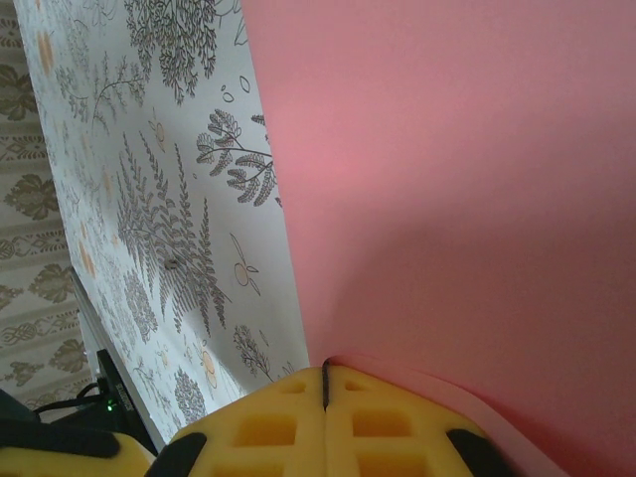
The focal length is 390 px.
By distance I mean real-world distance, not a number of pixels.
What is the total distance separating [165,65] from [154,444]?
0.334m

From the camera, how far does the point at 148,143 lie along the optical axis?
6.72 inches

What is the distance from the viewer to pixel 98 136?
0.804 ft

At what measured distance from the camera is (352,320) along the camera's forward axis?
8.6cm

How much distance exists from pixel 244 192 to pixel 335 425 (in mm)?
70

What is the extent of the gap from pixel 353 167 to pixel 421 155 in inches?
0.64

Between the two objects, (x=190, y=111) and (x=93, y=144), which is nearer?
(x=190, y=111)

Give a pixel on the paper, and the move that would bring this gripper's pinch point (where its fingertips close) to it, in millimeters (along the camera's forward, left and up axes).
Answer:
(447, 179), offset (-33, -18, 45)

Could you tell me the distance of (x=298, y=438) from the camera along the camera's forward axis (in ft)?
0.201

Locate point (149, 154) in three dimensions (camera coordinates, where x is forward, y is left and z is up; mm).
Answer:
(173, 77, 37)

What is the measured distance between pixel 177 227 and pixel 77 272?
0.453 meters

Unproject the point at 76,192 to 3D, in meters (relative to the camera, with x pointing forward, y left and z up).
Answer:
(0.375, 0.239, 0.045)

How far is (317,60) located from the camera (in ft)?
0.254

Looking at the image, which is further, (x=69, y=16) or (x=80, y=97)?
(x=80, y=97)

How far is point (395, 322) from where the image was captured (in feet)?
0.248

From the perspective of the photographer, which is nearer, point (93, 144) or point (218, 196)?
point (218, 196)

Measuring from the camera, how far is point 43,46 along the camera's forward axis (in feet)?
1.114

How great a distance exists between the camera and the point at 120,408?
1.277 feet
